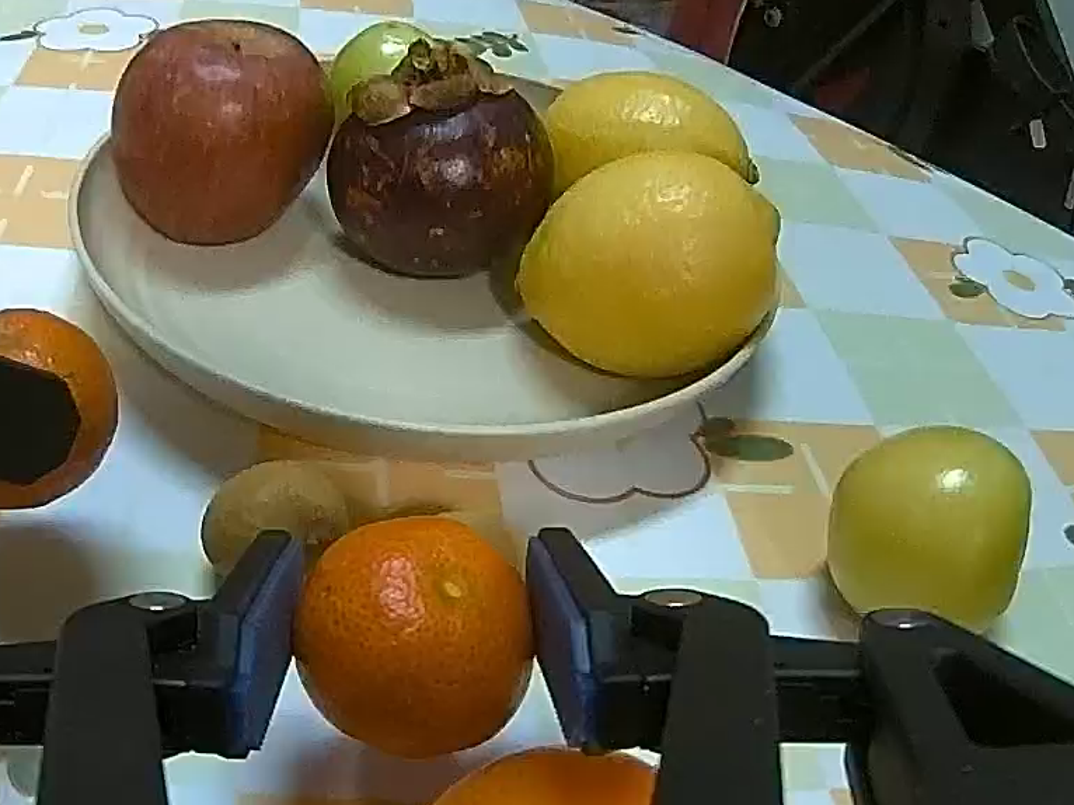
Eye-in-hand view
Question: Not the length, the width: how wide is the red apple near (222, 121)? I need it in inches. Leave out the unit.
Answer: 2.3

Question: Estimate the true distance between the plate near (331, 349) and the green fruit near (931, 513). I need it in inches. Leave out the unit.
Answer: 5.7

